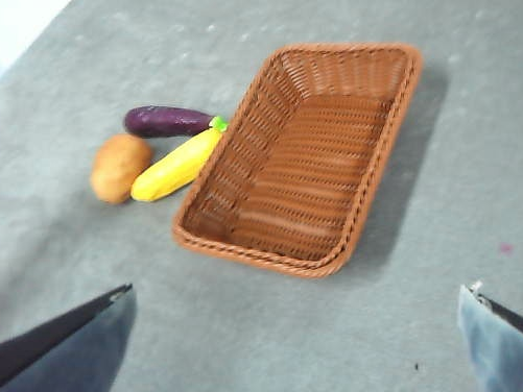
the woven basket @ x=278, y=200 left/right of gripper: Left
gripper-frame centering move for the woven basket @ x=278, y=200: Left 33 mm, down 107 mm
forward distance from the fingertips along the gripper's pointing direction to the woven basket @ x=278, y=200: 366 mm
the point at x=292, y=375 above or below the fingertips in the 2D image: Below
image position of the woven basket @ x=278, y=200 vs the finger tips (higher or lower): Higher
